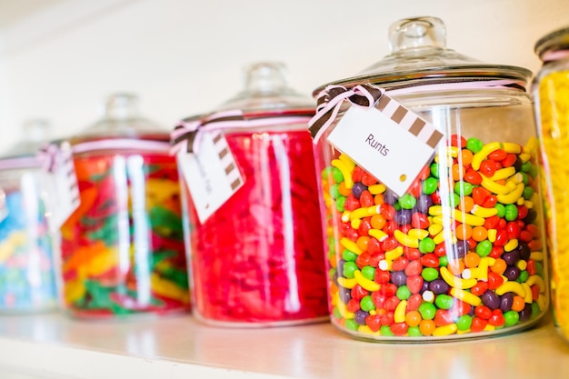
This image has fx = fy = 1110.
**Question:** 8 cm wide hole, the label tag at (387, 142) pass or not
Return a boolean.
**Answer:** True

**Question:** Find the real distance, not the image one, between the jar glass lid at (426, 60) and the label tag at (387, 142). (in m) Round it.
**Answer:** 0.08 m

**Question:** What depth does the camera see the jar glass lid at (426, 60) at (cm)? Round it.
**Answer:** 78 cm

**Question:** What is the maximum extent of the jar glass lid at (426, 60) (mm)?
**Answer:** 149 mm

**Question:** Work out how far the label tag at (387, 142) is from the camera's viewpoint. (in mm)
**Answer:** 743 mm

